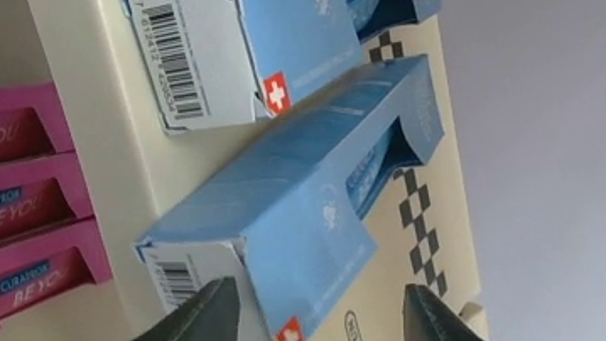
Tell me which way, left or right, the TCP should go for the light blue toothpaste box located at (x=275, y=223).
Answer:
Left
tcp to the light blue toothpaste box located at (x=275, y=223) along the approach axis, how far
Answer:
19 mm
